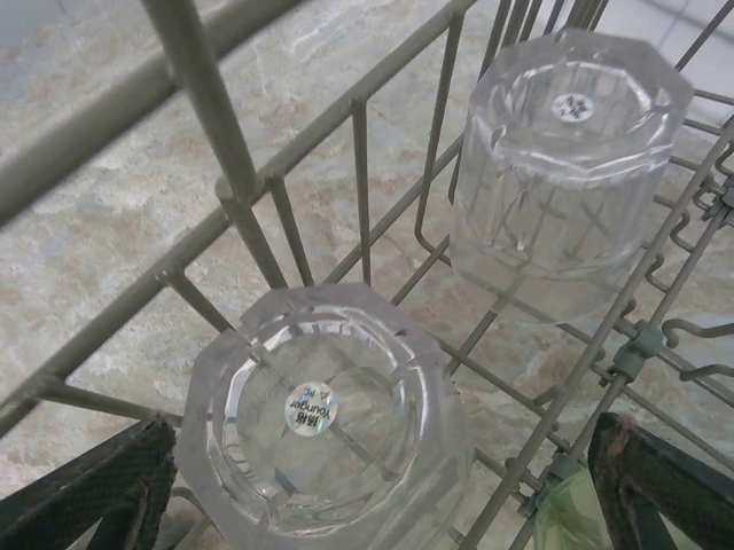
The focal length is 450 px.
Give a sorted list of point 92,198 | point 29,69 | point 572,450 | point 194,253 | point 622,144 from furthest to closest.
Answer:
1. point 29,69
2. point 92,198
3. point 572,450
4. point 622,144
5. point 194,253

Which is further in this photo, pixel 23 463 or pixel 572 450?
pixel 23 463

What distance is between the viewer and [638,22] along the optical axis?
1.075ft

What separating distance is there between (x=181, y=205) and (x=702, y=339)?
1.037 feet

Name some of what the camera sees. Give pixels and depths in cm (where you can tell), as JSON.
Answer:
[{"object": "clear faceted plastic tumbler", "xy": [311, 425]}, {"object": "light green cup", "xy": [568, 521], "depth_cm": 17.4}]

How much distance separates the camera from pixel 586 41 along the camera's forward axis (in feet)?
0.498

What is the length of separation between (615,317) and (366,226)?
0.335 feet

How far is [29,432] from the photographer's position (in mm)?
225

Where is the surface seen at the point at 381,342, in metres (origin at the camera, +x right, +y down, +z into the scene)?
(0.002, 0.016, 0.109)

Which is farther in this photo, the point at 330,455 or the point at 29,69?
the point at 29,69

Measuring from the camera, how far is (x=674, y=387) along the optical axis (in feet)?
0.776

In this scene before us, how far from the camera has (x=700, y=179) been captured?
0.654 feet

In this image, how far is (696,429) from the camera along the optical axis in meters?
0.228

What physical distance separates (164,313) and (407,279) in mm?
140

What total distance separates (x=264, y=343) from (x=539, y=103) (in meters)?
0.114

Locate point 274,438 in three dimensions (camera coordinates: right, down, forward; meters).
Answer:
(-0.022, 0.037, 0.100)

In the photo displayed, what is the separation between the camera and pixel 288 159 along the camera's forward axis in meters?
0.098

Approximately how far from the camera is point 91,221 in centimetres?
27.7
